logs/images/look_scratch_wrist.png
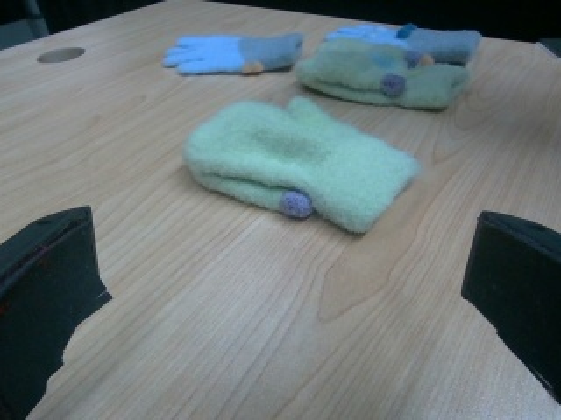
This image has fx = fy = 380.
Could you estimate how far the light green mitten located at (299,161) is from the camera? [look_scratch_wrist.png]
19.8 cm

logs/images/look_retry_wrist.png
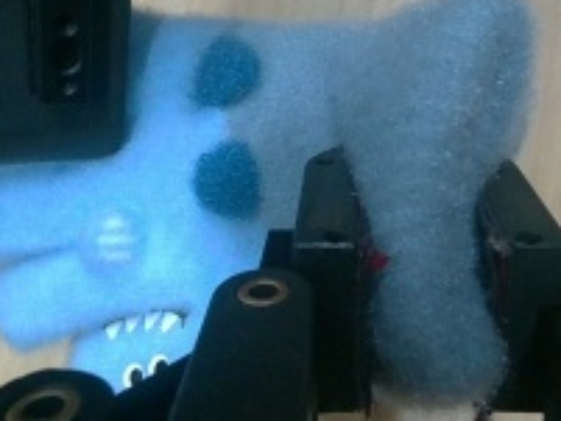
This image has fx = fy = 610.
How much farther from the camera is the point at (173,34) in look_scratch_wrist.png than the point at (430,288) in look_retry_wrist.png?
35.2 cm

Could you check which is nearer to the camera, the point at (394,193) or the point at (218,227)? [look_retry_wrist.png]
The point at (394,193)

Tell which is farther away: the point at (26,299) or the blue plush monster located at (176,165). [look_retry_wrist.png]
The point at (26,299)

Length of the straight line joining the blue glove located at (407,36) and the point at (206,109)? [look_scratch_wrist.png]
20.9 cm

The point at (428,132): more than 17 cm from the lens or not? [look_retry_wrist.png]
No

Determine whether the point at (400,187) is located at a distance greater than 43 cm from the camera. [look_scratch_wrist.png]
No

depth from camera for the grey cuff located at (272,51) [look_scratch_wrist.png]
32.8 cm

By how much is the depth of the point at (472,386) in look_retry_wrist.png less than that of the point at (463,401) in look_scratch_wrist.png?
4.9 cm

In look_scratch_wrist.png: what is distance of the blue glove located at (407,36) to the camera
36.1 cm

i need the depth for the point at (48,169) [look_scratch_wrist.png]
22.3 cm

